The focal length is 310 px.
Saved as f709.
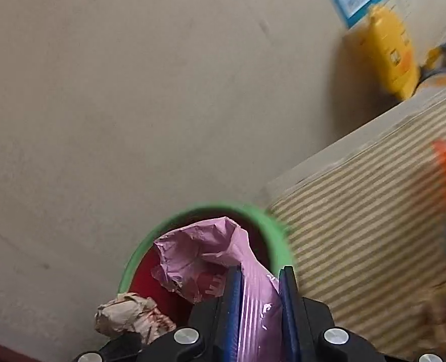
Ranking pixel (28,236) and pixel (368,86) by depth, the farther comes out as pixel (368,86).
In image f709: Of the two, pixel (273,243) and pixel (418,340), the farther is pixel (273,243).
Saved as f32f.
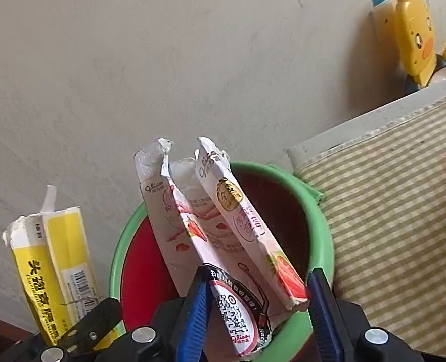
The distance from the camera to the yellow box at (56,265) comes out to 17.1 centimeters.
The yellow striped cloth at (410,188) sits 24.4 centimeters from the camera.
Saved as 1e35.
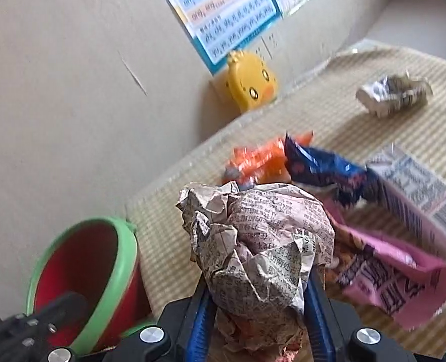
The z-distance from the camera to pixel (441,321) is 18.0 centimeters.
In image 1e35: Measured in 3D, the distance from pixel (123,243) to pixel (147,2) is 58.2 centimeters.
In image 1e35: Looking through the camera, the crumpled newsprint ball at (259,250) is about 10.4 centimeters away.
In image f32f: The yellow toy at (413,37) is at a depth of 53.4 centimeters.
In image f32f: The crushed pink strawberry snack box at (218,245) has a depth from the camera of 13.5 centimeters.
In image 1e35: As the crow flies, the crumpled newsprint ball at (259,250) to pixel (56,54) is 64.1 centimeters.
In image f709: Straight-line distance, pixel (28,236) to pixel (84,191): 13.4 centimeters.
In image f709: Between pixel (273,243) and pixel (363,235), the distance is 8.7 centimeters.
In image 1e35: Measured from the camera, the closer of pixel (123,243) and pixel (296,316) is pixel (296,316).
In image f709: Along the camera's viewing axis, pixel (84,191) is 49.1 centimeters out.
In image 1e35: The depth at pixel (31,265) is 58.5 centimeters.
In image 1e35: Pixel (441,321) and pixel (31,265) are 73.1 centimeters apart.
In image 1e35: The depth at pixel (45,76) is 54.2 centimeters.
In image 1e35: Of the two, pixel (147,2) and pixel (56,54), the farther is pixel (147,2).
